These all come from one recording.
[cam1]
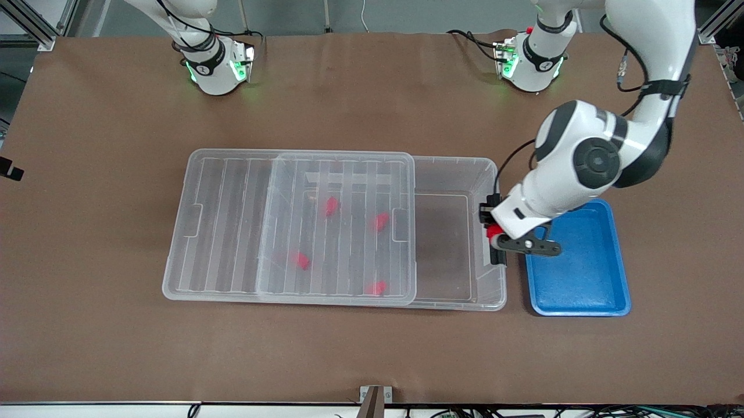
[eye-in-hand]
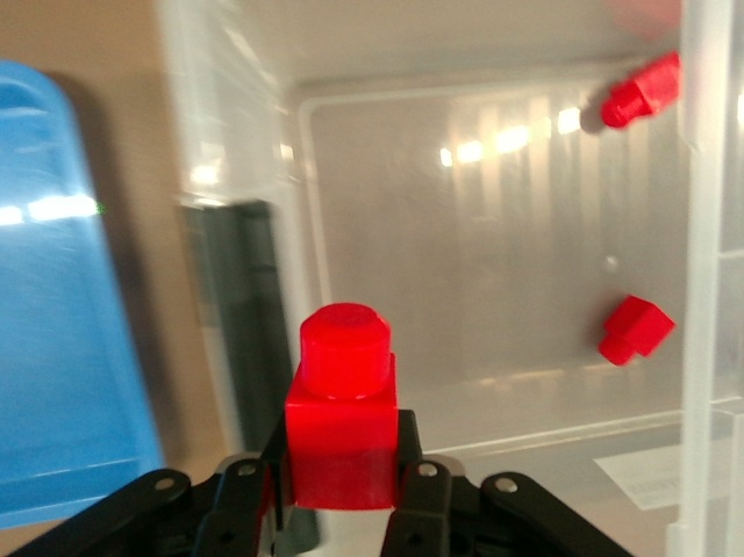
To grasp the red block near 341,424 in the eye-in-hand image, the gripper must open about 1.2 in.
